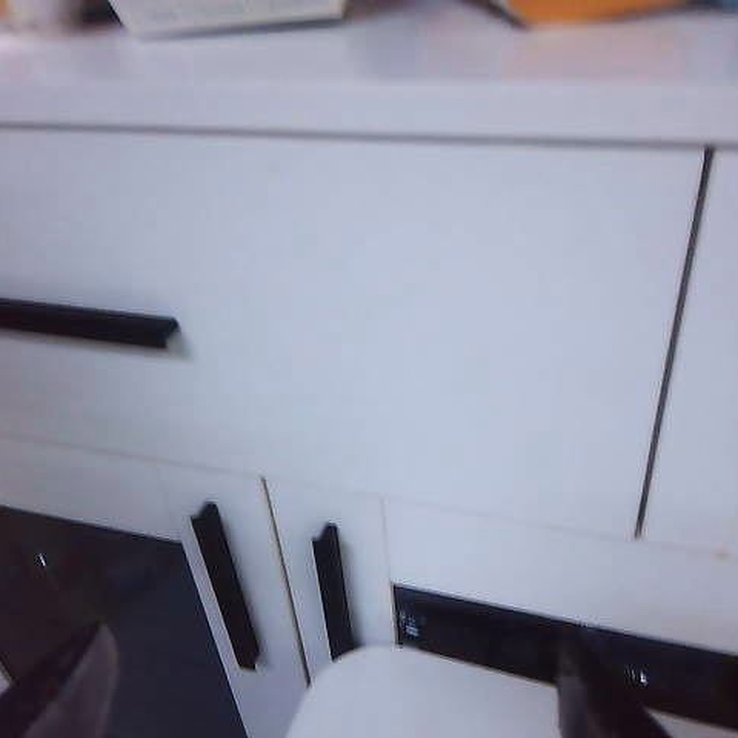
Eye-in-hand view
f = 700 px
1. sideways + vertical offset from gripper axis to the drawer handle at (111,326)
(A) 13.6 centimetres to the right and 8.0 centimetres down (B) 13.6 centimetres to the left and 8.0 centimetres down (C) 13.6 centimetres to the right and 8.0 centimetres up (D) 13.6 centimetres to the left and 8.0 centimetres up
B
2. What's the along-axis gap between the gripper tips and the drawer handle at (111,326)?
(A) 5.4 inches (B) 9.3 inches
B
